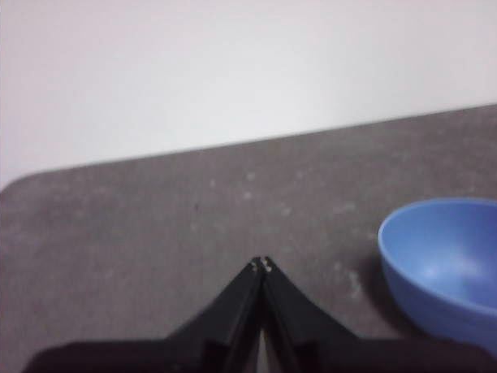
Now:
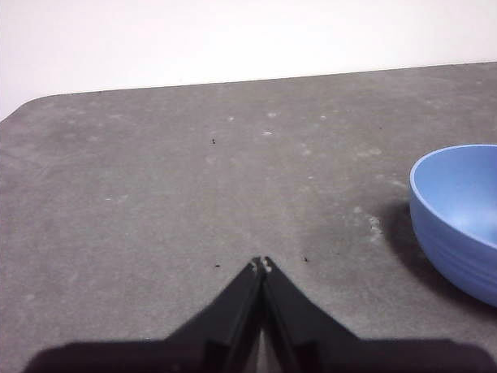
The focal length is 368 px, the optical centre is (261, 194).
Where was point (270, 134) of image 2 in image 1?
[251, 196]
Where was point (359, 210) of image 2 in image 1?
[339, 266]
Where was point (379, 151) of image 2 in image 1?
[353, 206]
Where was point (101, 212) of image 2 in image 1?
[88, 290]
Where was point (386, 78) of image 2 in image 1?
[355, 133]
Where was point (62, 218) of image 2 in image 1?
[50, 299]
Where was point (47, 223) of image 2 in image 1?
[36, 306]
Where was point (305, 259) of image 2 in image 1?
hidden
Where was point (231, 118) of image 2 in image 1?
[213, 182]
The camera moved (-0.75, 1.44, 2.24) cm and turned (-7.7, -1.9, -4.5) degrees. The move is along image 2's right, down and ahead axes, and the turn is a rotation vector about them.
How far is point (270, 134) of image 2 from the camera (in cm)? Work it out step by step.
Match in image 1: (251, 196)
Lens distortion: small
Corrected for the turn = (251, 196) rotated by (7.7, 1.9, 4.5) degrees = (265, 146)
Parallax in y = 146 - 134 = 12 px
Pixels from centre = 146 - 194 = -48 px
Depth = (focal length * move down - pixels from centre * move ahead) / parallax = (368 * 1.44 - (-48) * 2.24) / 12 = (529.92 - (-107.52)) / 12 = 637.44 / 12 = 53.1 cm
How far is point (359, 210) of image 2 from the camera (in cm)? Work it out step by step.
Match in image 1: (339, 266)
Lens distortion: small
Corrected for the turn = (339, 266) rotated by (7.7, 1.9, 4.5) degrees = (346, 222)
Parallax in x = 346 - 359 = -13 px
Pixels from centre = 346 - 261 = 85 px
Depth = (focal length * move right - pixels from centre * move ahead) / parallax = (368 * (-0.75) - 85 * 2.24) / (-13) = (-276 - 190.4) / (-13) = -466.4 / (-13) = 35.9 cm
